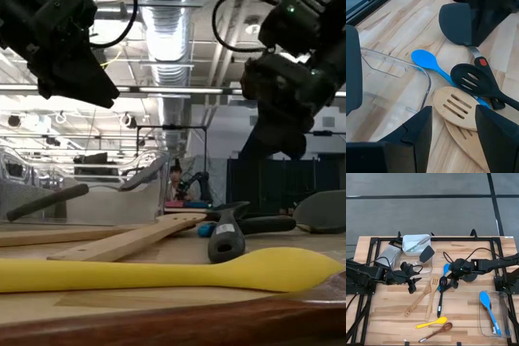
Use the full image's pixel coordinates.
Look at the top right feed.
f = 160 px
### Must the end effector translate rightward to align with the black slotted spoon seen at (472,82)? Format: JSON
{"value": true}

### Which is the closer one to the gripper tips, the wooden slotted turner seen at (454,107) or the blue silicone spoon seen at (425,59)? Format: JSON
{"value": "wooden slotted turner"}

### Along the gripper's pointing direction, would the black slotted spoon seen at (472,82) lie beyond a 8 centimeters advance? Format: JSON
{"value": true}

